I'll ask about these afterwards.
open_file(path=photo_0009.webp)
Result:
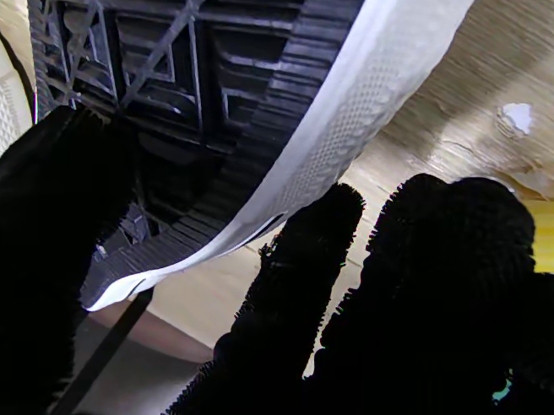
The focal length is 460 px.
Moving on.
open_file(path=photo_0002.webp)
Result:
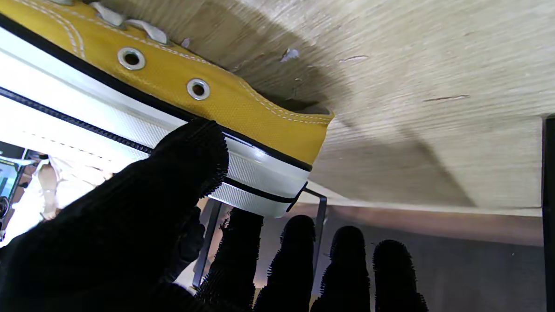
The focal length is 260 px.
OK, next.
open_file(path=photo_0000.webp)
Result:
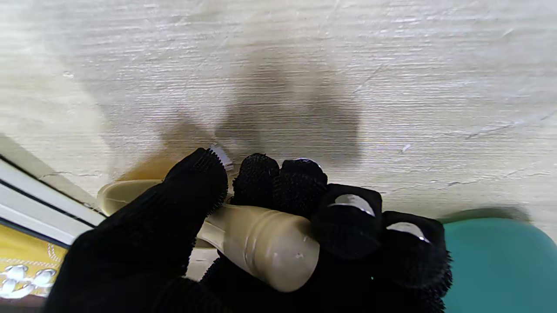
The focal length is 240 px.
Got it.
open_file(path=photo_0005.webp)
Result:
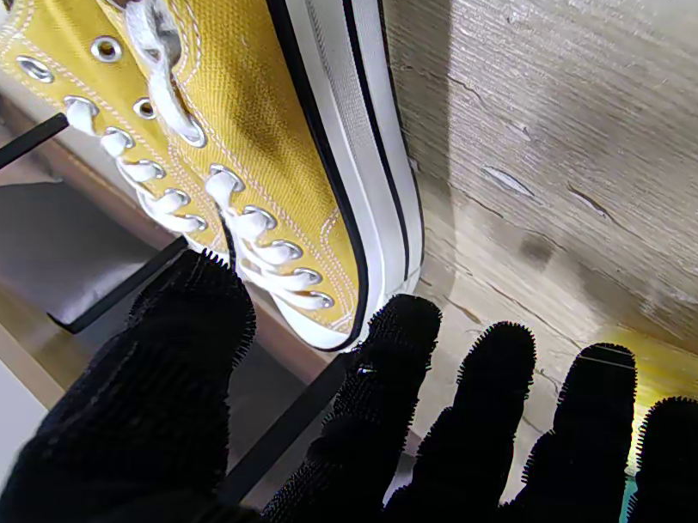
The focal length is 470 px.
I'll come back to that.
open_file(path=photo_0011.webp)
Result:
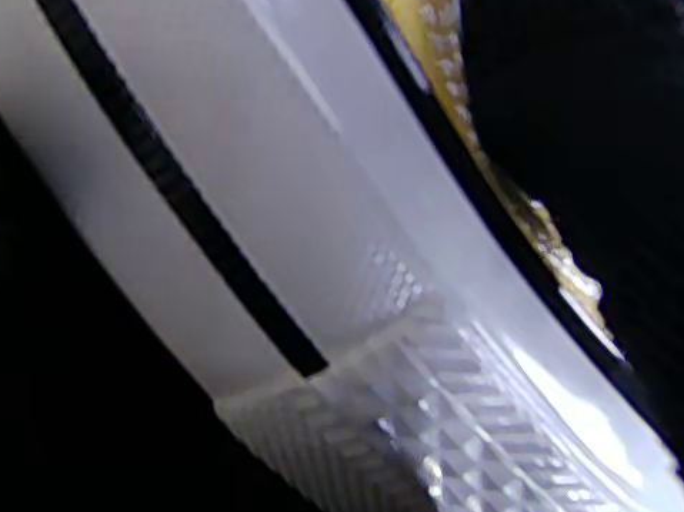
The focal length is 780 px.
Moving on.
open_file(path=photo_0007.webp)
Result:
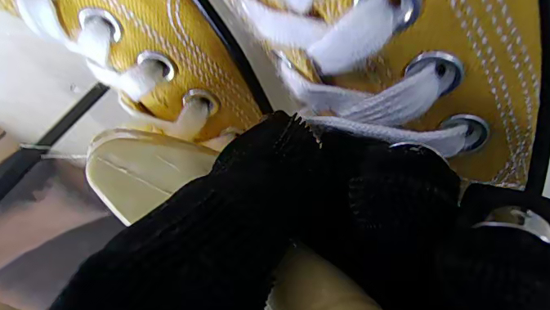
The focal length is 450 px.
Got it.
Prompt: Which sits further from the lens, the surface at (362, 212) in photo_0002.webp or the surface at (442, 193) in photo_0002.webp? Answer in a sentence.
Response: Between the surface at (442, 193) in photo_0002.webp and the surface at (362, 212) in photo_0002.webp, the greater distance from the camera belongs to the surface at (362, 212) in photo_0002.webp.

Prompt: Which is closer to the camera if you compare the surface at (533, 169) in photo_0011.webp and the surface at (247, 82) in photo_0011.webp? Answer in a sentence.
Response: Comparing the surface at (533, 169) in photo_0011.webp with the surface at (247, 82) in photo_0011.webp, the nearer to the camera is the surface at (247, 82) in photo_0011.webp.

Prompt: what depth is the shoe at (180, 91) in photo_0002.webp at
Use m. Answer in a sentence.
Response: Seen from the camera, the shoe at (180, 91) in photo_0002.webp lies at a depth of 0.119 m.

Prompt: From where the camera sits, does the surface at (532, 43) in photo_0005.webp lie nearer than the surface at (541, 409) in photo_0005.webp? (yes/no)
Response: Yes.

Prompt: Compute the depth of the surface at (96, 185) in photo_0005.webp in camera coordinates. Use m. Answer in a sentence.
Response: The depth at the surface at (96, 185) in photo_0005.webp is 0.635 m.

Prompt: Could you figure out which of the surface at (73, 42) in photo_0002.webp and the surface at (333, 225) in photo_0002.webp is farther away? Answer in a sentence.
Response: Given the surface at (73, 42) in photo_0002.webp and the surface at (333, 225) in photo_0002.webp, the farther one from the lens is the surface at (333, 225) in photo_0002.webp.

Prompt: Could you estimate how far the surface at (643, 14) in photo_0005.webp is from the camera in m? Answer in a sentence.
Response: The depth at the surface at (643, 14) in photo_0005.webp is 0.083 m.

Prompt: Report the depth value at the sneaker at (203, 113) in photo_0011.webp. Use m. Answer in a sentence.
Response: From where the picture was taken, the sneaker at (203, 113) in photo_0011.webp is about 0.059 m away.

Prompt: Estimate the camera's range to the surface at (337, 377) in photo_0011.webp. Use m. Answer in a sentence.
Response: The z-distance from the camera to the surface at (337, 377) in photo_0011.webp is 0.071 m.

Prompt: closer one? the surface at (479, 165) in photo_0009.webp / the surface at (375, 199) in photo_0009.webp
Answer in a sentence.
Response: Comparing the surface at (479, 165) in photo_0009.webp and the surface at (375, 199) in photo_0009.webp, the smaller distance from the camera belongs to the surface at (479, 165) in photo_0009.webp.

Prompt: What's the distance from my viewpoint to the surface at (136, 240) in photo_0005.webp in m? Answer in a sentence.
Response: The surface at (136, 240) in photo_0005.webp has a depth from the camera of 0.592 m.

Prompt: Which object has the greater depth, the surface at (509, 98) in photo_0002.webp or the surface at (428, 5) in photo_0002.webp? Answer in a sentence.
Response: In terms of distance to the camera, between the surface at (509, 98) in photo_0002.webp and the surface at (428, 5) in photo_0002.webp the larger belongs to the surface at (509, 98) in photo_0002.webp.

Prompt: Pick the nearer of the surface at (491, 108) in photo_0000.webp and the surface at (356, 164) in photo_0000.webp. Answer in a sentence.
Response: Between the surface at (356, 164) in photo_0000.webp and the surface at (491, 108) in photo_0000.webp, the nearer to the camera turns out to be the surface at (491, 108) in photo_0000.webp.

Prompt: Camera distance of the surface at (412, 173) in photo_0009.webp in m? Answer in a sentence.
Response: The surface at (412, 173) in photo_0009.webp sits 0.148 m from the camera.

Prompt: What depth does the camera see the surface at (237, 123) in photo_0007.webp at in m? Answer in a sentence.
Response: By my estimate, the surface at (237, 123) in photo_0007.webp is 0.154 m from the camera.

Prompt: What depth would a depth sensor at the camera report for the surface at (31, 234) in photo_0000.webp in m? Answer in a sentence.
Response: Looking through the camera, the surface at (31, 234) in photo_0000.webp is about 0.147 m away.

